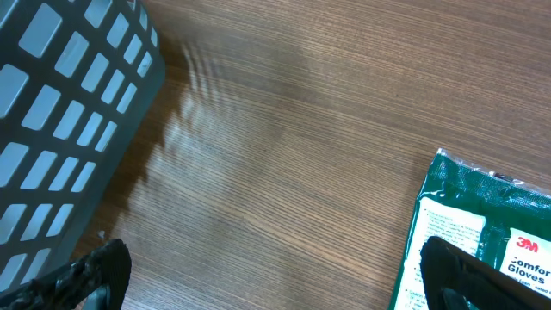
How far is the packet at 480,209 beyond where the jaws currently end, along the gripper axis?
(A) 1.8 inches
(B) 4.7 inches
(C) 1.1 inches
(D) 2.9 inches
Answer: B
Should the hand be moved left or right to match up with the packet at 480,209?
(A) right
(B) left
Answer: A
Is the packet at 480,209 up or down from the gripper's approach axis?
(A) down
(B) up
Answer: A
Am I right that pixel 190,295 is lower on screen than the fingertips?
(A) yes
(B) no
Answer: A
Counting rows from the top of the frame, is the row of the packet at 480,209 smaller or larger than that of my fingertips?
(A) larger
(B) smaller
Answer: B
